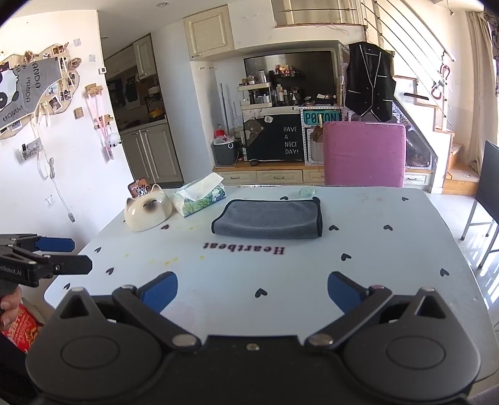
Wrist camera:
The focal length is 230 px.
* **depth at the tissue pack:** 761 millimetres
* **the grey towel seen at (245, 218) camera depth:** 689 millimetres
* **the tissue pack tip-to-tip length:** 179 millimetres
